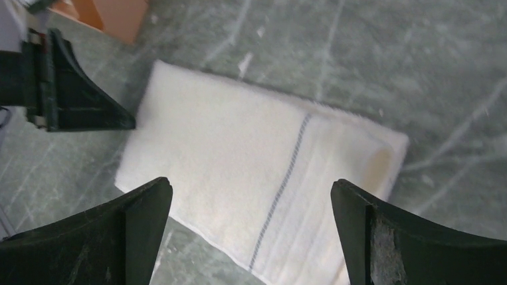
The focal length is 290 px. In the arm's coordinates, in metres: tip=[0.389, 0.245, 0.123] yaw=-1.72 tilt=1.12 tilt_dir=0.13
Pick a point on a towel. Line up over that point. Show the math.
Towel: at (251, 148)
Spot straight below the gripper: (318, 190)
Error right in the picture ~ -0.062 m
Error up in the picture ~ 0.040 m
Picture right, in the arm's axes = (cos(yaw), sin(yaw)) = (cos(-1.72), sin(-1.72)) = (-0.149, -0.989)
Picture up, in the arm's axes = (-sin(yaw), cos(yaw)) = (0.989, -0.149)
Move = error right * picture right + error up * picture up = -0.062 * (-0.149, -0.989) + 0.040 * (0.989, -0.149) = (0.049, 0.055) m
Goal = tip + move = (0.389, 0.245) + (0.049, 0.055) = (0.438, 0.300) m
Distance to move = sqrt(0.049**2 + 0.055**2) = 0.074 m
Already lined up (within 0.02 m)? 0.074 >= 0.02, so no
